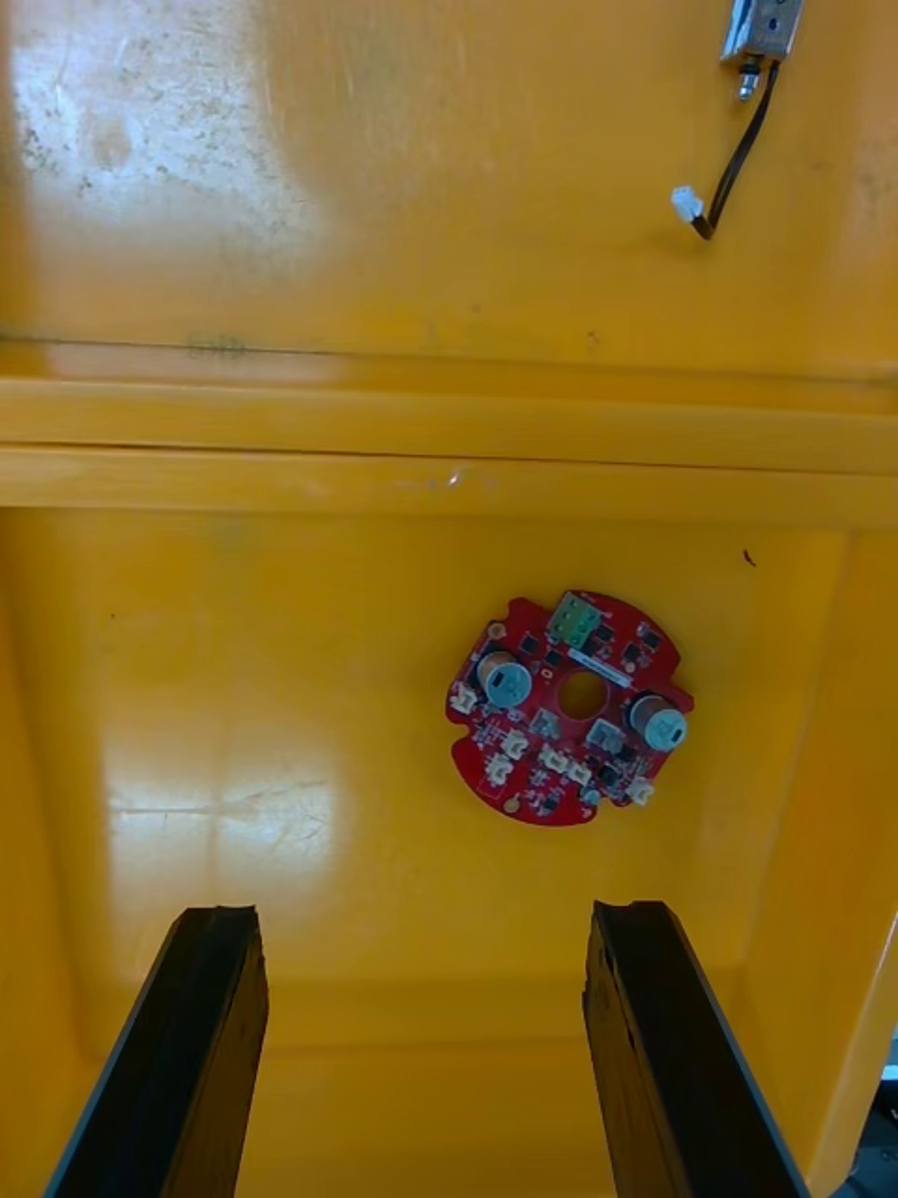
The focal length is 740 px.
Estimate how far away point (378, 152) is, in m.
0.215
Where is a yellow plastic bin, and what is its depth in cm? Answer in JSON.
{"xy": [253, 255], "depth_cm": 22.2}
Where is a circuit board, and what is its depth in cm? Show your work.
Position in the image: (522, 742)
Endpoints: (507, 814), (630, 604)
Apparent size = √((630 − 507)² + (814 − 604)²) = 243 px
True size ≈ 9.2 cm
Depth = focal length × true size ÷ apparent size = 740 × 9.2 ÷ 243 = 28.0 cm
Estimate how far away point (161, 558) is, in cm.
25.0
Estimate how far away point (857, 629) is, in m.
0.268
